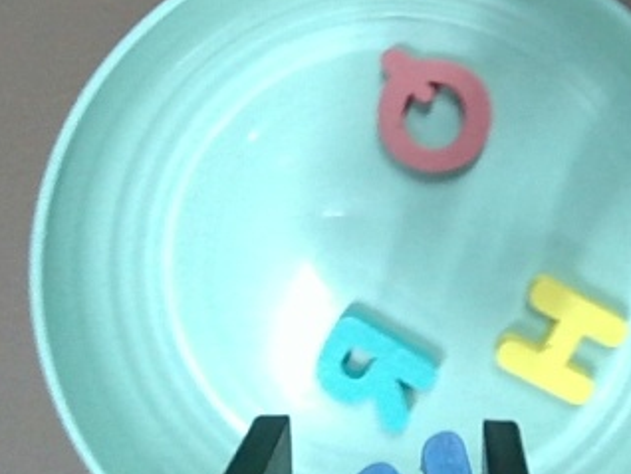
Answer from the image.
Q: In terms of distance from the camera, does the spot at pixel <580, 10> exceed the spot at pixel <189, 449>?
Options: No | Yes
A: No
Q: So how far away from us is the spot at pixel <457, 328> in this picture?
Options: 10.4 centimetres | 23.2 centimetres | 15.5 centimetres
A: 23.2 centimetres
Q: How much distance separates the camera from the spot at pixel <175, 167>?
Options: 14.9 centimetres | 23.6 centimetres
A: 23.6 centimetres
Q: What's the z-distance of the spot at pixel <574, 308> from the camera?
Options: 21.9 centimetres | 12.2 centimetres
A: 21.9 centimetres
